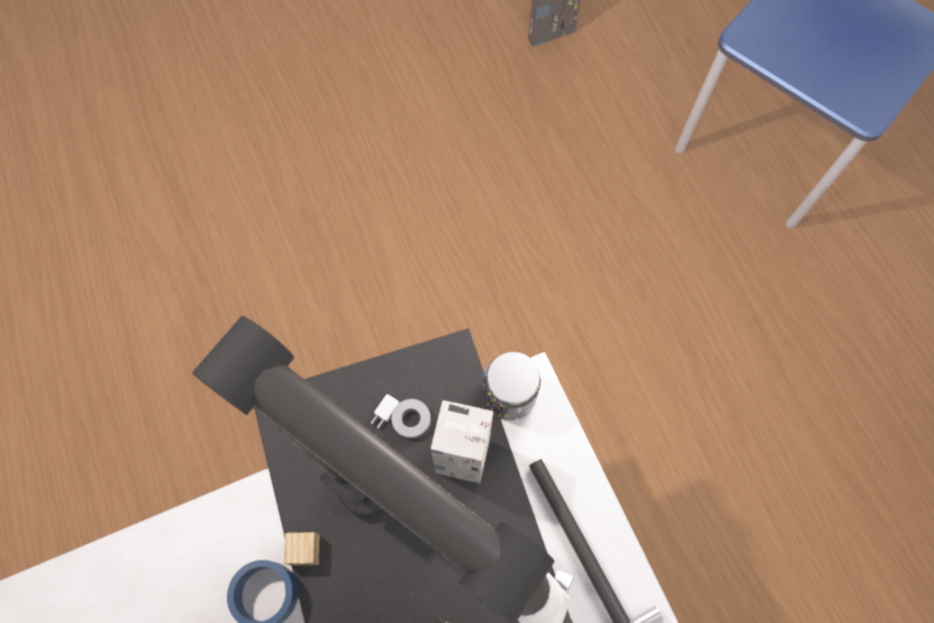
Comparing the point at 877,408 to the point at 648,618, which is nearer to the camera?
the point at 648,618

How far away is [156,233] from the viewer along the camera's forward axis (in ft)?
7.152

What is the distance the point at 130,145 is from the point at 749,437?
1913 millimetres

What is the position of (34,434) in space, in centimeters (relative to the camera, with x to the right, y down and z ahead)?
(-109.8, 31.3, 197.3)

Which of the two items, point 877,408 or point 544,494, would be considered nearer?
point 544,494

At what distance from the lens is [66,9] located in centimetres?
246.8

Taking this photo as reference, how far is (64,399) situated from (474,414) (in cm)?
139.7

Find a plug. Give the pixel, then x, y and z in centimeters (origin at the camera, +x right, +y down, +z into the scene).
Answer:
(385, 409), at (-13.3, 16.0, 127.3)

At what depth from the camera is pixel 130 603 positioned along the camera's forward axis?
118.2cm

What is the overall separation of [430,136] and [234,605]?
4.968 feet

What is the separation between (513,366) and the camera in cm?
120.6

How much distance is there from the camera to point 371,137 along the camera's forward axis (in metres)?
2.294

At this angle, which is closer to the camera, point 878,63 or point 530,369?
point 530,369

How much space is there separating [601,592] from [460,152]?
1.438 m

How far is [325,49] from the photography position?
2411 mm

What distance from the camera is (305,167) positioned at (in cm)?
225.6

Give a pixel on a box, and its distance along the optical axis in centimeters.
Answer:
(461, 441), 107.3 centimeters

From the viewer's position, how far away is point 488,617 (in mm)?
1174

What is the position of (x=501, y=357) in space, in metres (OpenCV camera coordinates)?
(0.054, 0.072, 1.211)
